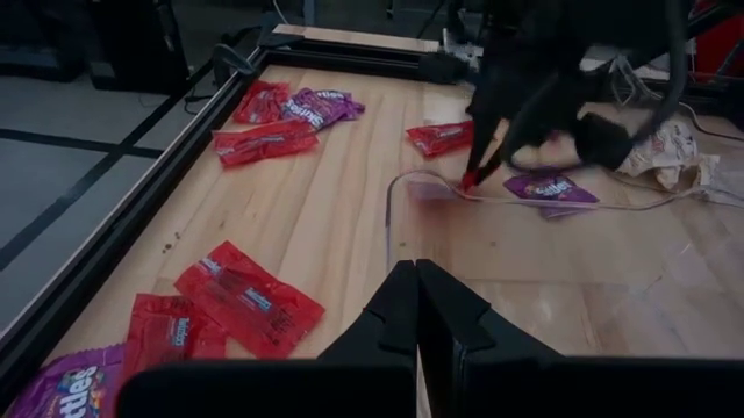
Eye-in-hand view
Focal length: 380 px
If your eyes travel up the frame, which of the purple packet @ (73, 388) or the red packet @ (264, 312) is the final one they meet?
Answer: The red packet
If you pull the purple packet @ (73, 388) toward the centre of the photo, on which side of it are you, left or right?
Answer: Right
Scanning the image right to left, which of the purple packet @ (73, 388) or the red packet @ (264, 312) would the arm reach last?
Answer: The purple packet
